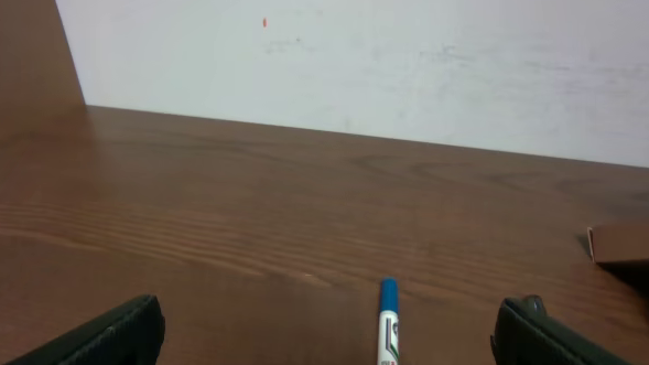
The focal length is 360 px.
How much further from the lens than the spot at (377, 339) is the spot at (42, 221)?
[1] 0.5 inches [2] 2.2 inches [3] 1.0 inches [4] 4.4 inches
4
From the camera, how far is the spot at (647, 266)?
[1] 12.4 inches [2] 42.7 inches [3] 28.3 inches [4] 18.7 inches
1
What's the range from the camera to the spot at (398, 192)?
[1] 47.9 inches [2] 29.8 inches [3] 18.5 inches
3
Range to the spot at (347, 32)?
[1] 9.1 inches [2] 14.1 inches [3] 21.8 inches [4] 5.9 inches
3
